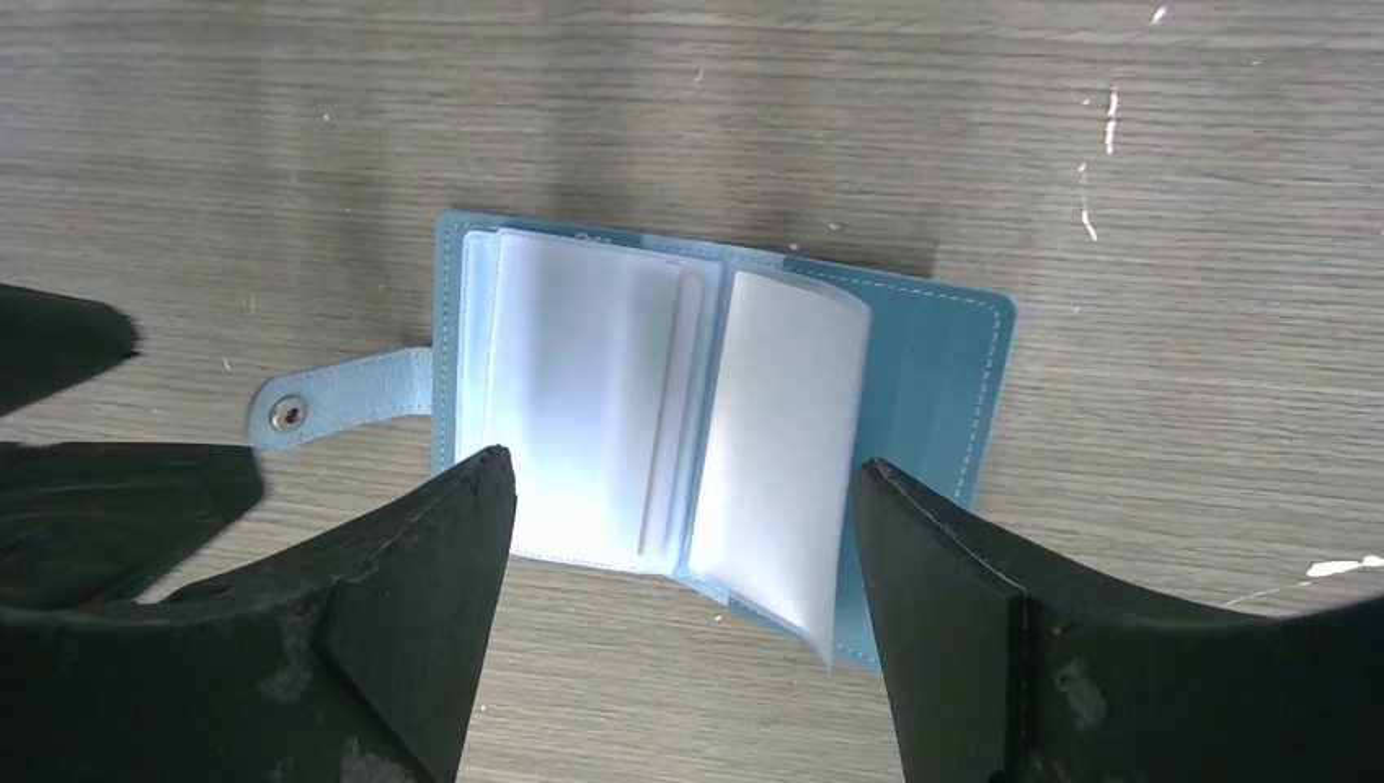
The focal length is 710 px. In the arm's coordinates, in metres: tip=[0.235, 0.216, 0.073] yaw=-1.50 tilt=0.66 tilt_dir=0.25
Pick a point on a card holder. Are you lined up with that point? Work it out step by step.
Card holder: pixel (689, 374)
Where the gripper would land if it went straight down: (711, 411)
Gap right in the image ≈ -0.006 m
Gap up in the image ≈ 0.010 m
Image right, in the arm's axes = (cos(yaw), sin(yaw)) = (cos(-1.50), sin(-1.50)) = (0.071, -0.997)
Image up, in the arm's axes = (-sin(yaw), cos(yaw)) = (0.997, 0.071)
Move = gap right · image right + gap up · image up = -0.006 · (0.071, -0.997) + 0.010 · (0.997, 0.071) = (0.010, 0.007) m
Target = tip + move = (0.235, 0.216) + (0.010, 0.007) = (0.245, 0.223) m
Length of the move = √(0.010² + 0.007²) = 0.012 m
Lined up (within 0.02 m)? 0.012 < 0.02, so yes
